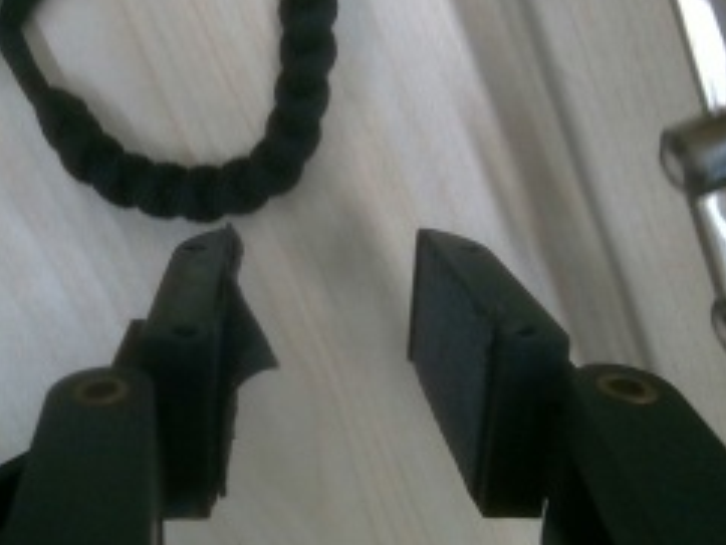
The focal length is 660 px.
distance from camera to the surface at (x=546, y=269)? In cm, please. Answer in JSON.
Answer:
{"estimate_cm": 14.1}
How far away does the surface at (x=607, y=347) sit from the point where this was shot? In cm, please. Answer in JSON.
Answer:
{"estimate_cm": 14.8}
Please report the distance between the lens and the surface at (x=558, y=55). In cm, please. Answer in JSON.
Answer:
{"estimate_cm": 12.7}
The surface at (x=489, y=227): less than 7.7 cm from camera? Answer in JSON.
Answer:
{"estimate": false}
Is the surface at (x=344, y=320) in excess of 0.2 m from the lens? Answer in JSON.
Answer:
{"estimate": false}
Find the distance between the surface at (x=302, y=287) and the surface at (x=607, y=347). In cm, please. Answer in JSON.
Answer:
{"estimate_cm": 6.6}
